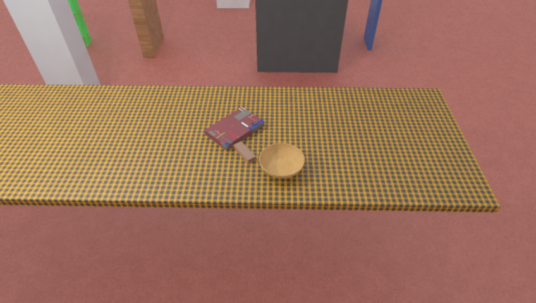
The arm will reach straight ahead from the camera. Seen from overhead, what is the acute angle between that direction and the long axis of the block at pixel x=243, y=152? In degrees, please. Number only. 36
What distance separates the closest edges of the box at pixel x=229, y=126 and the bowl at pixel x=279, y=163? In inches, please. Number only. 4.1
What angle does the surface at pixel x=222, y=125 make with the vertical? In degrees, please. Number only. 90
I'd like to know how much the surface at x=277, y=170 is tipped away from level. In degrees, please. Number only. 0
